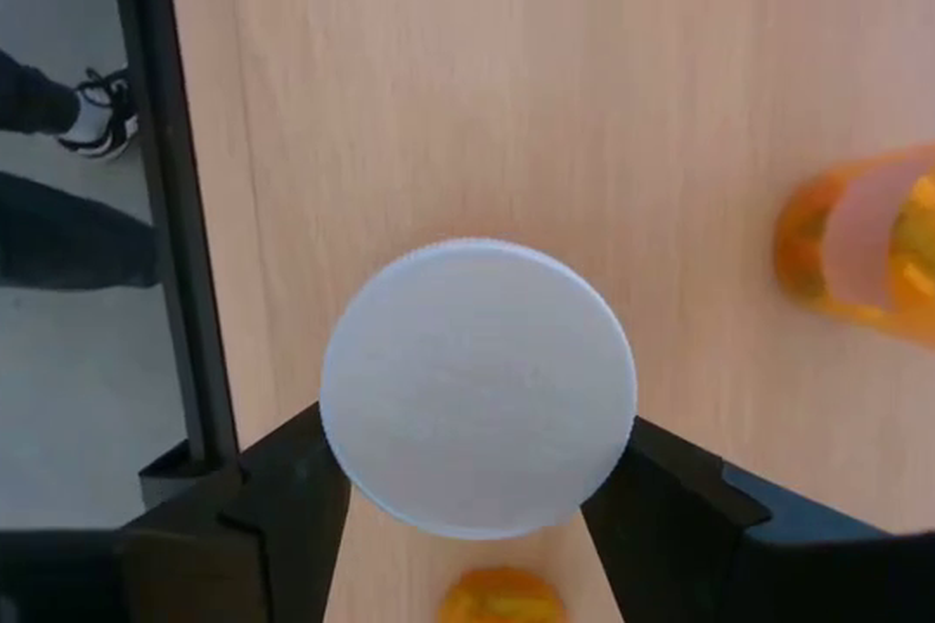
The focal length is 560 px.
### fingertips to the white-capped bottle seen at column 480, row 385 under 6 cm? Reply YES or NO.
YES

